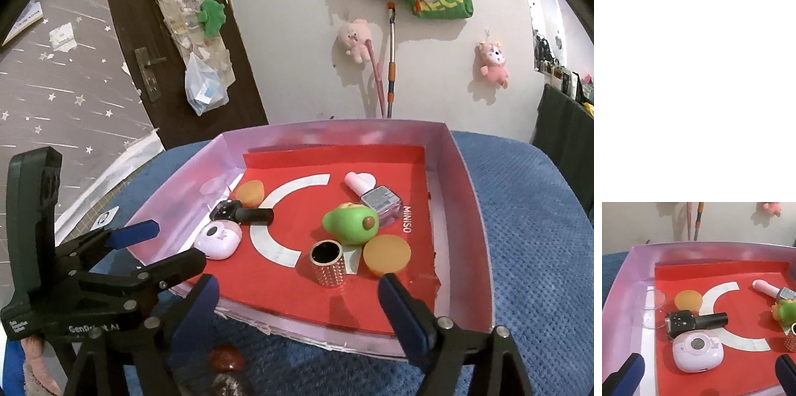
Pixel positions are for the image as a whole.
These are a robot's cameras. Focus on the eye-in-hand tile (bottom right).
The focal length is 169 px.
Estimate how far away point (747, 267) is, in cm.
29.1
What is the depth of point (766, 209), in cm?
108.7
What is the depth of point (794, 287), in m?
0.288
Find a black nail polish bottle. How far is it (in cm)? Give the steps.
Position in the image: (695, 322)
Opposite edges: (666, 326), (725, 313)
Size in pixels = sqrt((725 - 666)**2 + (326 - 313)**2) = 60 px
True size ~ 7.4 cm
Depth = focal length * true size / size in pixels = 169 * 7.4 / 60 = 20.8 cm
